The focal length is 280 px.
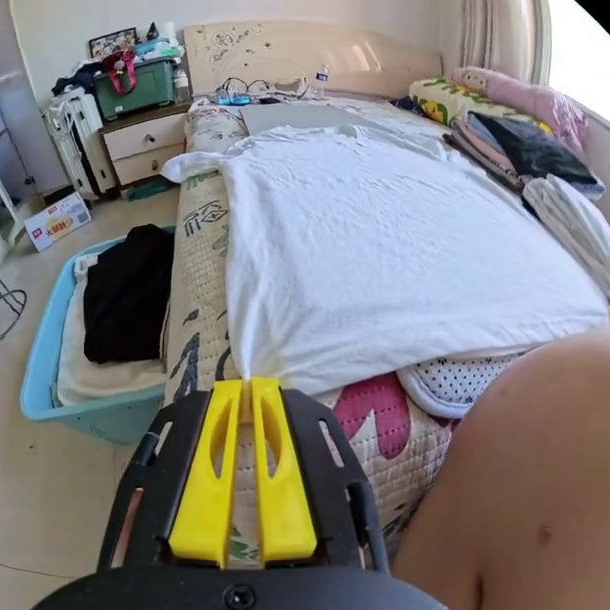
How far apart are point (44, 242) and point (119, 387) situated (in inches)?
67.72

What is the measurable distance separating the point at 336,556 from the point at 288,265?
27.5 cm

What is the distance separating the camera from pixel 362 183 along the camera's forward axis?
19.38 inches

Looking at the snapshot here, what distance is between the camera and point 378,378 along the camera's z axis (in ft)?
0.73

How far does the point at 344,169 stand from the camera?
21.32 inches

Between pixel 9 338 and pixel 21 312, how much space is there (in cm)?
17.6

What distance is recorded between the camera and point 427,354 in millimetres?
226

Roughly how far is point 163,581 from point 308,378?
0.590ft

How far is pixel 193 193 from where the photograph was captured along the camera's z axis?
0.51 metres

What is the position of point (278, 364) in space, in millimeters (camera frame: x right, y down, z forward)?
(-20, 46, 217)

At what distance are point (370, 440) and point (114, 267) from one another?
0.78 meters

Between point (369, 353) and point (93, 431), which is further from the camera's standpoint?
point (93, 431)

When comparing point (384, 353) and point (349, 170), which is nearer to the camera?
point (384, 353)

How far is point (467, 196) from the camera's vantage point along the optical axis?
52.4 cm

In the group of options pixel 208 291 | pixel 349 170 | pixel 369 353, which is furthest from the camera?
pixel 349 170

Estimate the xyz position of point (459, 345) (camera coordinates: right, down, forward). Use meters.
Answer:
(0.141, 0.029, 0.238)

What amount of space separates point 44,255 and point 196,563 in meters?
2.14

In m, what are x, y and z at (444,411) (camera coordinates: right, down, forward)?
(0.123, 0.083, 0.216)

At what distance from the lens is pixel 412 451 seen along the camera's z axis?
20.8 cm

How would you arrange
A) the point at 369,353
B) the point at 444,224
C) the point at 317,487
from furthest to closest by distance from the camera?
the point at 444,224, the point at 369,353, the point at 317,487

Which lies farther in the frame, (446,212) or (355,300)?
(446,212)

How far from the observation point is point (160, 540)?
44mm

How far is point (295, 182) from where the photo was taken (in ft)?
1.56
